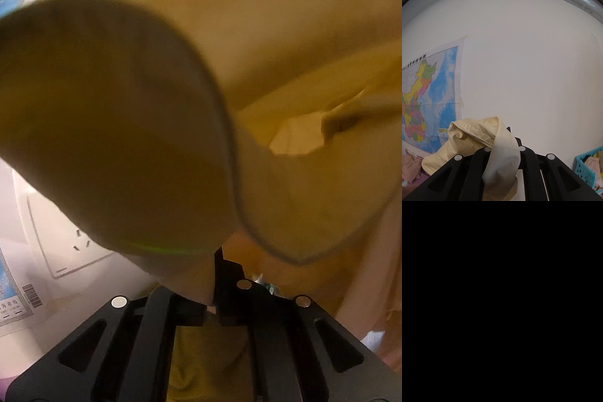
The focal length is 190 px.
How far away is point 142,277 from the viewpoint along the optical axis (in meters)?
0.19

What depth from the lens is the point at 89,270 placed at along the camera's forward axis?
157 millimetres

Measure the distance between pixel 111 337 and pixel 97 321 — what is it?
12 mm

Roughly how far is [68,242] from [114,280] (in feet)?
0.20

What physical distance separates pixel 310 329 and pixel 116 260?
0.19 metres

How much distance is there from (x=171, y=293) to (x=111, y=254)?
130 millimetres

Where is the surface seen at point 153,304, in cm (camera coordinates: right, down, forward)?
(-2.0, 4.3, 6.9)

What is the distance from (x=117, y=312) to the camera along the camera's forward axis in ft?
0.21

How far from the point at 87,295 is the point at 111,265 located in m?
0.04

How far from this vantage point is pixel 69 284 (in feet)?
0.46

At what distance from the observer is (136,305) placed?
74 millimetres

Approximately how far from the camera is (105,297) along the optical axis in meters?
0.16

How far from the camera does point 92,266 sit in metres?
0.16

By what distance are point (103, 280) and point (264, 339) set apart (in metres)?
0.17

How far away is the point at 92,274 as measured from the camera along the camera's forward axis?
0.16 metres

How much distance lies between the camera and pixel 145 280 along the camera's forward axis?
0.19 metres

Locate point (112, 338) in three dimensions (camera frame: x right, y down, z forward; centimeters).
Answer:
(-3.3, 5.0, 5.0)

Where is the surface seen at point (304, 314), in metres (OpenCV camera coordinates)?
(0.042, 0.047, 0.059)
